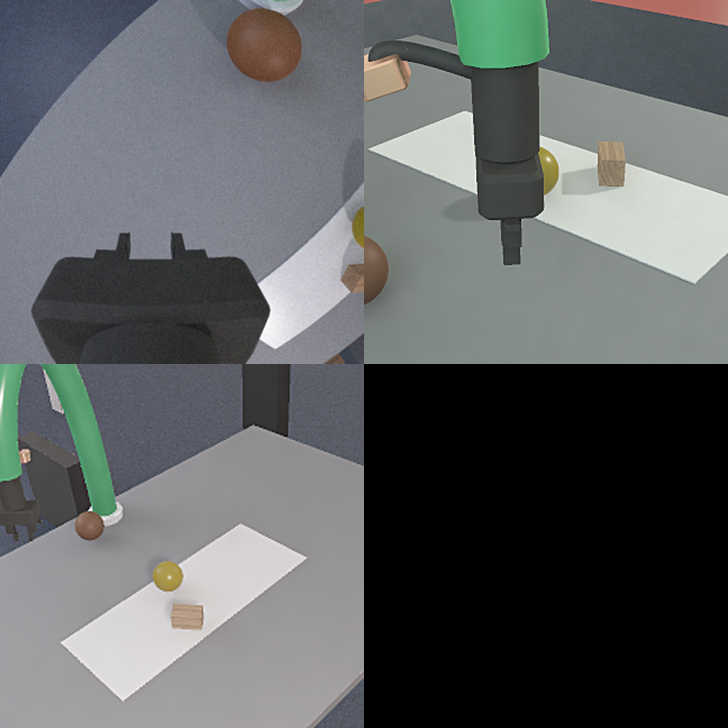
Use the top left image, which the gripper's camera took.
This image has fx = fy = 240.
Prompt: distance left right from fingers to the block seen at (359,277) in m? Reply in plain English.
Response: Roughly 0.331 metres right for the block seen at (359,277).

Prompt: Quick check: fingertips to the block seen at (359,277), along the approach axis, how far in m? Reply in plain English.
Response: Approximately 0.068 metres.

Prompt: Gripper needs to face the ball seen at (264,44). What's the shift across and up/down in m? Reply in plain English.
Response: Move 0.091 metres right and 0.143 metres up.

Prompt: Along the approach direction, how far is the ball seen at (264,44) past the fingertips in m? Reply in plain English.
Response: Approximately 0.042 metres.

